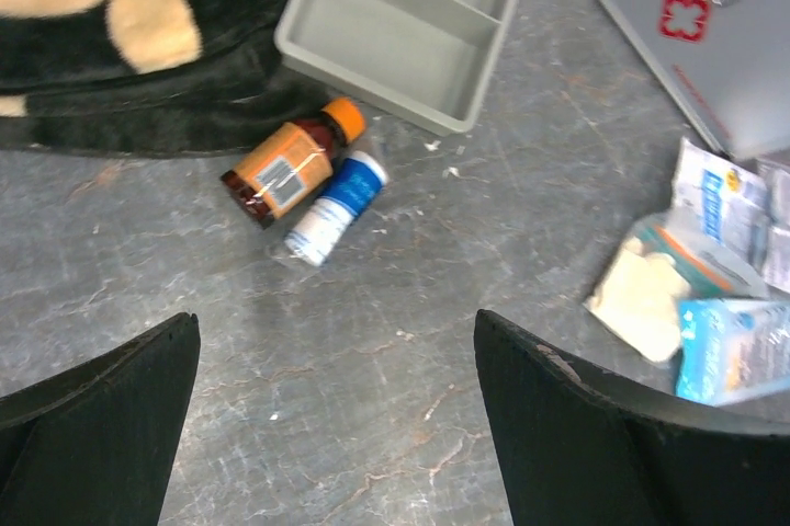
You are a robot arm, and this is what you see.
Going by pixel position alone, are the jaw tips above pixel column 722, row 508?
yes
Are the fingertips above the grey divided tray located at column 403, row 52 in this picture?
no
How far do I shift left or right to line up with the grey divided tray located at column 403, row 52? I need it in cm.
right 5.0
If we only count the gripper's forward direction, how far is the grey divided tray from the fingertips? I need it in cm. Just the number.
26.7
